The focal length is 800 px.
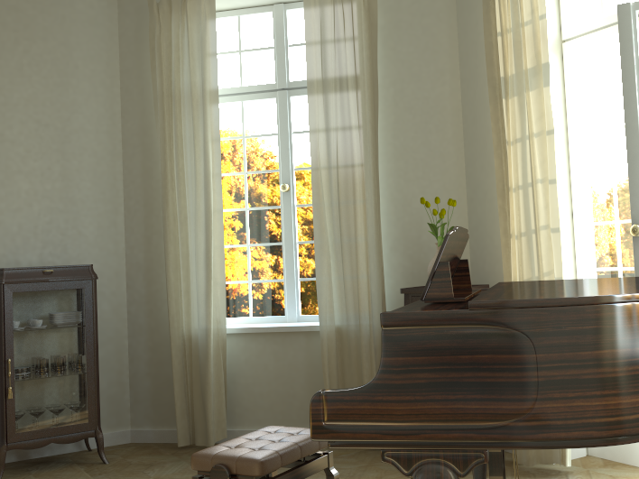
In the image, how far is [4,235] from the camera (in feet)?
19.6

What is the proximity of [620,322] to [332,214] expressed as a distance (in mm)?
3477

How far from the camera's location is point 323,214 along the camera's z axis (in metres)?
5.75

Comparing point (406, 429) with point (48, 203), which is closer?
point (406, 429)

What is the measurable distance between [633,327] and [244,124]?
448 cm

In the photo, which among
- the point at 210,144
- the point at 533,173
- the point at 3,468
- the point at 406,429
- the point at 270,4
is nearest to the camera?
the point at 406,429

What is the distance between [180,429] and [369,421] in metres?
3.71

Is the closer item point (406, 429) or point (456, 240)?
point (406, 429)

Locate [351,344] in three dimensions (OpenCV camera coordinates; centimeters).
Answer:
(23, 74, 569)

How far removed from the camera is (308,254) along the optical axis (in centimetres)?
629

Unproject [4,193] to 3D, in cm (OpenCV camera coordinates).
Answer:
(-229, -34, 598)

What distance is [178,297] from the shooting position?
6.05m

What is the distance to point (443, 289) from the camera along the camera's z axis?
2.90 metres

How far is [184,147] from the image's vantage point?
239 inches

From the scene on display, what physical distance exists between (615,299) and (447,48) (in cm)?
363

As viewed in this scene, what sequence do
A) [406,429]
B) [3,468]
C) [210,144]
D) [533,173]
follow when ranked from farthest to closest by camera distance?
1. [210,144]
2. [3,468]
3. [533,173]
4. [406,429]

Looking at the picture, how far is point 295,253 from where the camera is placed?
630 centimetres

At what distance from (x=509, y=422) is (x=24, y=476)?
13.4 feet

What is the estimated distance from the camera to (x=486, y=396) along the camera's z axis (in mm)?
2436

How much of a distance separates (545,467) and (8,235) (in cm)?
407

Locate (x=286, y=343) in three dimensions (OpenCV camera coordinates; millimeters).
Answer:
(-242, 769, 5993)

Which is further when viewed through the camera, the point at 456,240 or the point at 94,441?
the point at 94,441

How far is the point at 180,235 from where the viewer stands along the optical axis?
239 inches
